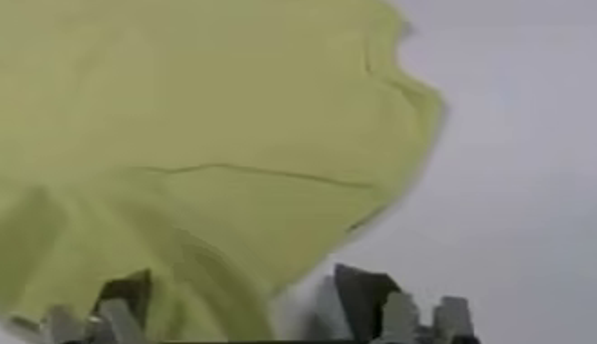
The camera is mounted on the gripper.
> Any idea how far the T-shirt at <102, 91> is from the point at <444, 20>?
29.1 centimeters
> Tell me how far it is between the point at <28, 147> and the point at <523, 49>.
35.9 centimeters
> How far from the camera would you say the T-shirt at <102, 91> is?
38.2 centimeters
> Which is nearer to the camera, would you say: the point at <279, 15> or the point at <274, 191>?
the point at <274, 191>
